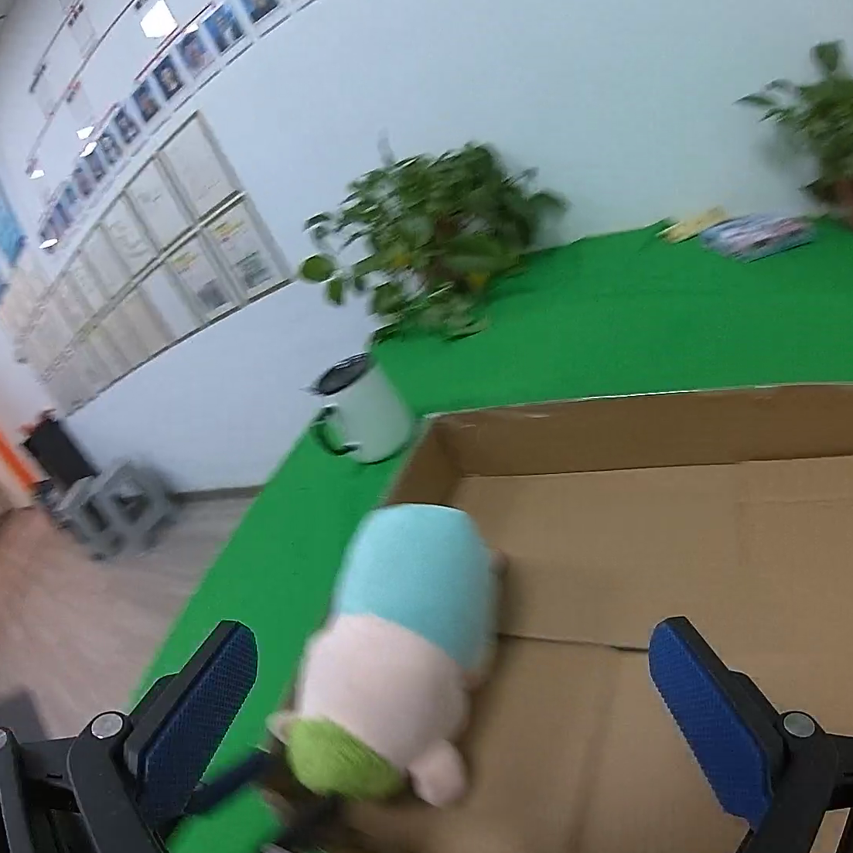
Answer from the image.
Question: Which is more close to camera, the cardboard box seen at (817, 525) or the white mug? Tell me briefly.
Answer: The cardboard box, it seems.

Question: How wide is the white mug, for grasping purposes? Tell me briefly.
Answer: 0.09 meters or so.

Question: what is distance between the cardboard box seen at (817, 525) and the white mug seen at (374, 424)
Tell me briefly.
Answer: 0.40 meters

